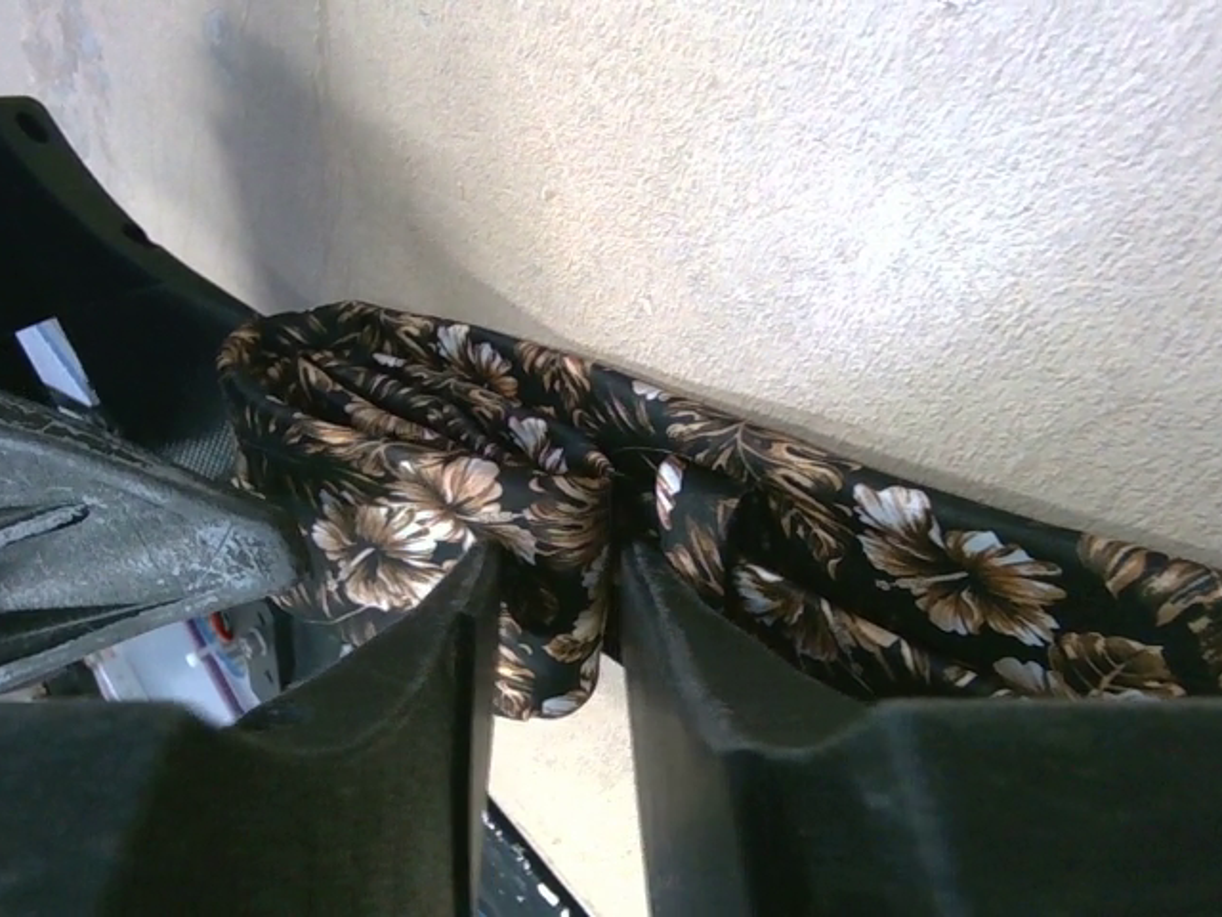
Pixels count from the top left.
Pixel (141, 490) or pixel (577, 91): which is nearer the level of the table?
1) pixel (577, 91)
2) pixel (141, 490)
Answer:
1)
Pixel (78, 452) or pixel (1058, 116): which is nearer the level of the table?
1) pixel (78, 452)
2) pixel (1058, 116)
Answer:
2)
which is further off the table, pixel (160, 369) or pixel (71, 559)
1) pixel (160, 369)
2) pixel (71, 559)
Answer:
2)
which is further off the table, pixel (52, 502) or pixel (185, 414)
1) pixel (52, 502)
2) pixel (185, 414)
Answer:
1)
